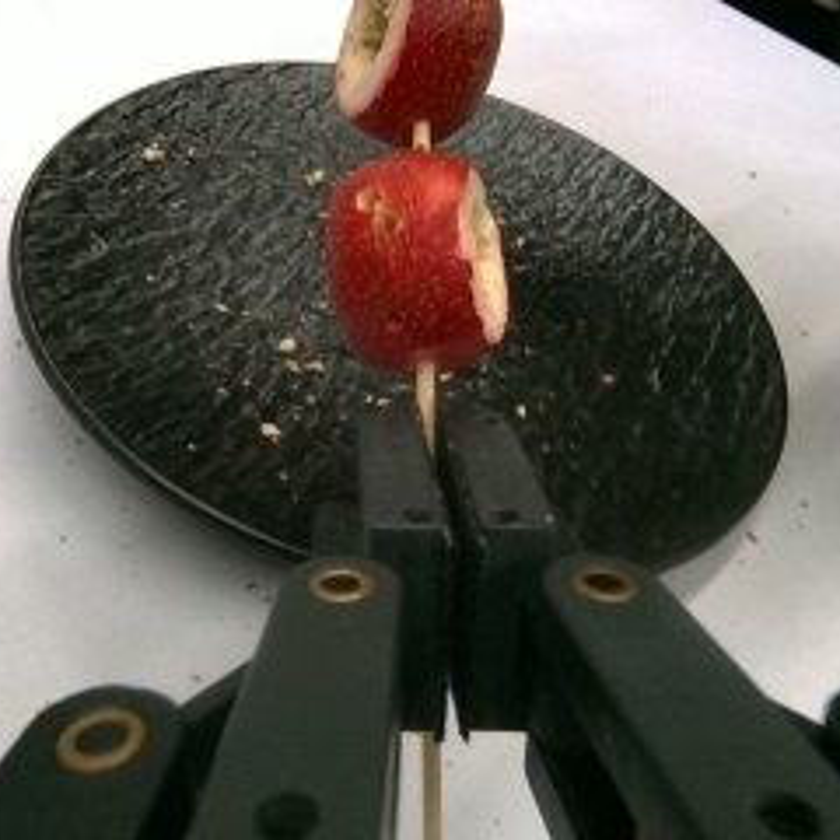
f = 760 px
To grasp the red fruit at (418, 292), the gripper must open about 0.02m.
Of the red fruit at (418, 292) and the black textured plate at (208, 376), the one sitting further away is the black textured plate.
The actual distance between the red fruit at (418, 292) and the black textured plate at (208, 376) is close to 0.09m.
